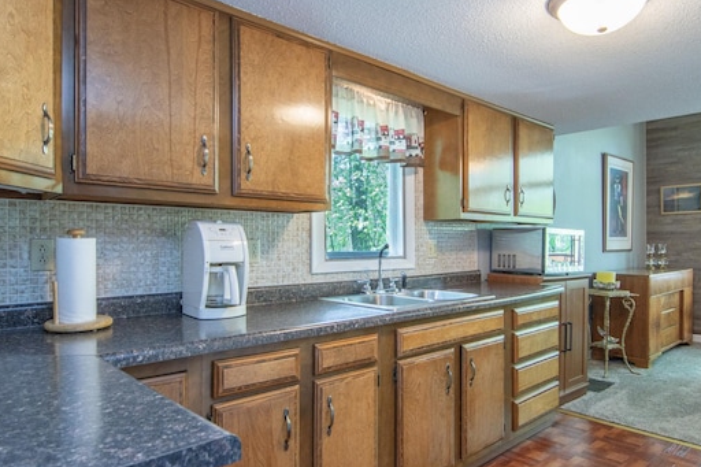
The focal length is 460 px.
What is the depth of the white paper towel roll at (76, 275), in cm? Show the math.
Edge pixels: (75, 237), (76, 323)
Real size: about 29.3 cm
Apparent size = sqrt((76 - 75)^2 + (323 - 237)^2) = 86 px
Depth = focal length * real size / apparent size = 460 * 29.3 / 86 = 156.7 cm
